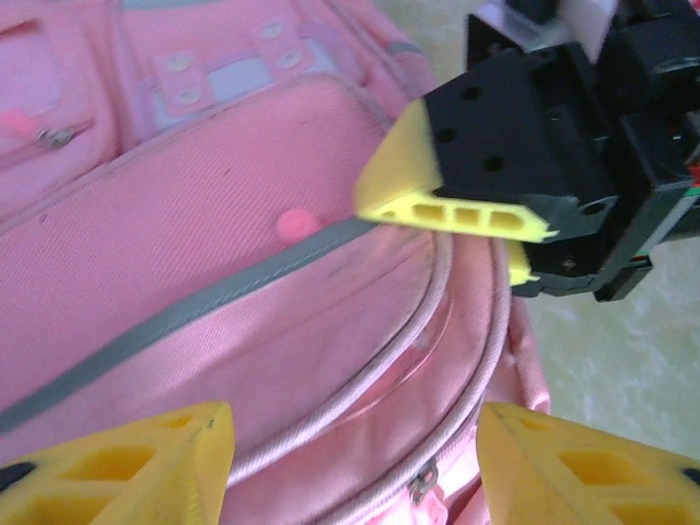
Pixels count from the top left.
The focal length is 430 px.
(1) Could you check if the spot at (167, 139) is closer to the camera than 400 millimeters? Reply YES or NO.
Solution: YES
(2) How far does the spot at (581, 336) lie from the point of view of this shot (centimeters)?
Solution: 33.7 centimeters
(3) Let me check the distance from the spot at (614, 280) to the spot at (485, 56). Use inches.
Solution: 4.5 inches
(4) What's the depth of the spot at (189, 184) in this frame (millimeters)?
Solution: 208 millimeters
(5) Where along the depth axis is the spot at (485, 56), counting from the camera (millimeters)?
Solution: 197 millimeters
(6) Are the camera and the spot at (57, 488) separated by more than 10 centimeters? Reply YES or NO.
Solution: NO
